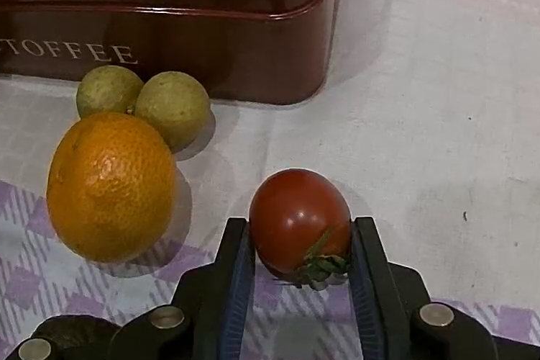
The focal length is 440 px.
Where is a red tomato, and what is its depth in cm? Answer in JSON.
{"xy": [298, 216], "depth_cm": 10.7}
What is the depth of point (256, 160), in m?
0.14
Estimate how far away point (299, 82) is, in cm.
14.2
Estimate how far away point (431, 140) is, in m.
0.14
